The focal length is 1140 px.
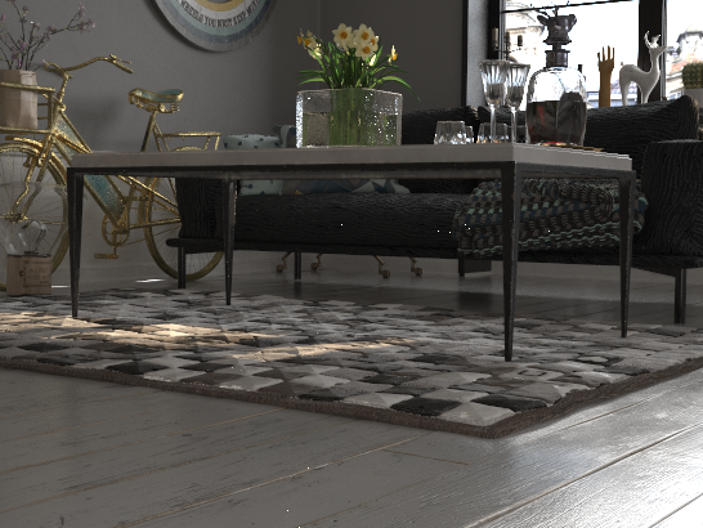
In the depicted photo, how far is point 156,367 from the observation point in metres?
2.36

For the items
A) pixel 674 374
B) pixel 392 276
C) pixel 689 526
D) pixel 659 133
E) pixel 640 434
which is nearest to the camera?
pixel 689 526

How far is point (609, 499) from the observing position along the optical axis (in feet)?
4.74

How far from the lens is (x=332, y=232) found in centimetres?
432

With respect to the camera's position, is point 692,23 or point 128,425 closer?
point 128,425

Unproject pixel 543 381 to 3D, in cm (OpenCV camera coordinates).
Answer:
(37, 23, 221)

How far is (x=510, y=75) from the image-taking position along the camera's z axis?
116 inches

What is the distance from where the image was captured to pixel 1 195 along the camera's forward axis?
13.4 feet

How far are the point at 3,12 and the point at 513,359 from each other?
3008 mm

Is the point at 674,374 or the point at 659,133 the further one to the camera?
the point at 659,133

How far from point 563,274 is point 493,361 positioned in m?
3.47

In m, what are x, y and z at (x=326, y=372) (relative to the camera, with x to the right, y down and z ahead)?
(-0.05, 0.22, 2.30)

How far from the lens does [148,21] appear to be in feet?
17.5

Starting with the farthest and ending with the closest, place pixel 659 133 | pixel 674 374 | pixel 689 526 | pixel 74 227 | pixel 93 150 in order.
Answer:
pixel 93 150 → pixel 659 133 → pixel 74 227 → pixel 674 374 → pixel 689 526

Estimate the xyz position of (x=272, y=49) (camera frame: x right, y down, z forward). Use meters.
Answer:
(-0.43, -1.15, 6.10)

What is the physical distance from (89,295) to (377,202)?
112 centimetres

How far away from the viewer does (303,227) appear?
4396 millimetres

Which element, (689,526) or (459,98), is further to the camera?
(459,98)

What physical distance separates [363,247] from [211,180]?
864 millimetres

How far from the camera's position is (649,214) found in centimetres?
371

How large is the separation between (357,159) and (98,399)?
96 cm

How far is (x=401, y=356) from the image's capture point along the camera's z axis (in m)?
2.61

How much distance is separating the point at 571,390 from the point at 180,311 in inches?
69.3
